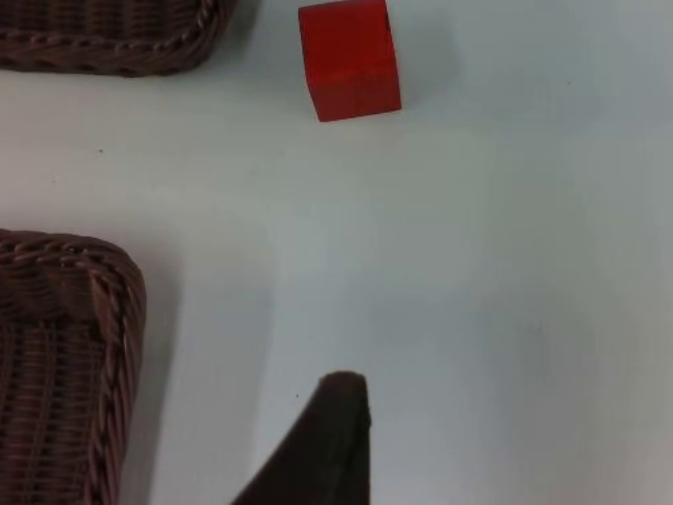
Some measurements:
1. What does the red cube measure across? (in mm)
50 millimeters
